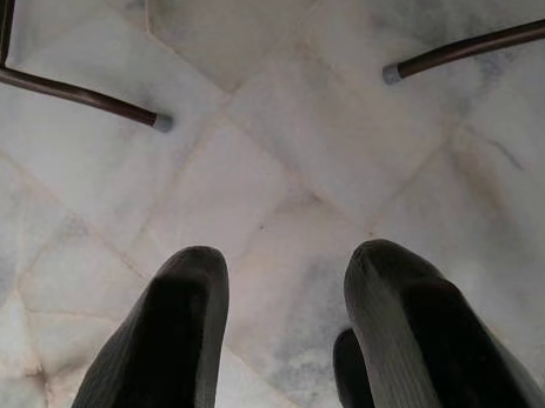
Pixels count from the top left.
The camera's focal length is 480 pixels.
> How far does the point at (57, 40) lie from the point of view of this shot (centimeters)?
79.8
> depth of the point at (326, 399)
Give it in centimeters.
64.8
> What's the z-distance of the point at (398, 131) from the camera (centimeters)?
69.7
